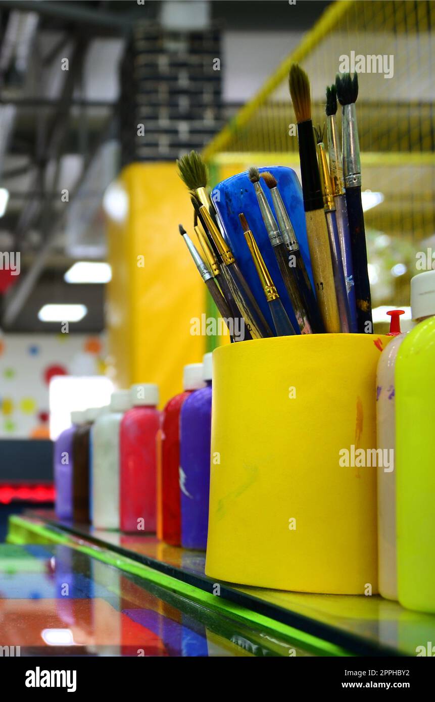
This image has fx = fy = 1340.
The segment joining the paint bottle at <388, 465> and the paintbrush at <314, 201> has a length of 0.156 m.
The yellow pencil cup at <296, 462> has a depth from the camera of 0.734 m.
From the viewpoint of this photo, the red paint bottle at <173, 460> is 1.003 m away.
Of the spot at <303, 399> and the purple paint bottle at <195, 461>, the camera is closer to the spot at <303, 399>.
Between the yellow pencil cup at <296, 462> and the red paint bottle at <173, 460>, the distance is 0.281 m.
